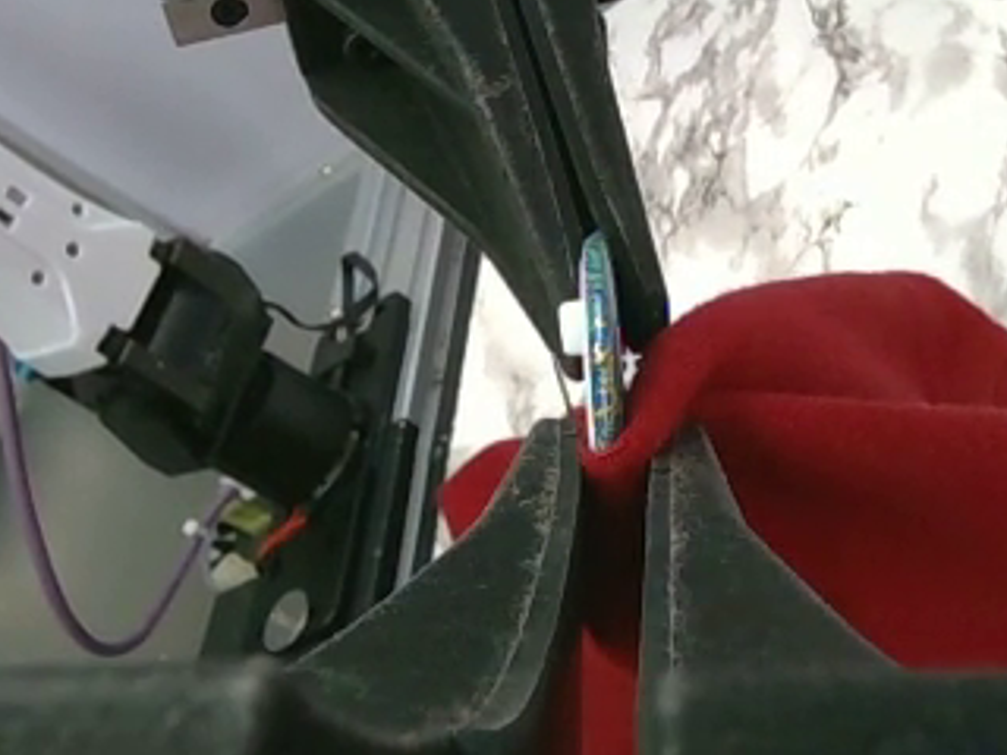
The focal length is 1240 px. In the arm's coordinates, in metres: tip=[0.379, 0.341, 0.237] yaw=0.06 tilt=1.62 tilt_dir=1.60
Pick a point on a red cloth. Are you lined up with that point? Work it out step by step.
Red cloth: at (995, 520)
Going straight down, the gripper lands at: (628, 446)
Offset right in the picture: about 0.028 m
Offset up in the picture: about 0.003 m
Picture right, in the arm's axes = (cos(yaw), sin(yaw)) = (cos(0.06), sin(0.06)) = (0.998, 0.060)
Picture up, in the arm's axes = (-sin(yaw), cos(yaw)) = (-0.060, 0.998)
Move = offset right * picture right + offset up * picture up = 0.028 * (0.998, 0.060) + 0.003 * (-0.060, 0.998) = (0.028, 0.005) m
Goal = tip + move = (0.379, 0.341) + (0.028, 0.005) = (0.407, 0.346) m
Distance to move = sqrt(0.028^2 + 0.005^2) = 0.028 m
Lined up (within 0.02 m)? 0.028 >= 0.02, so no
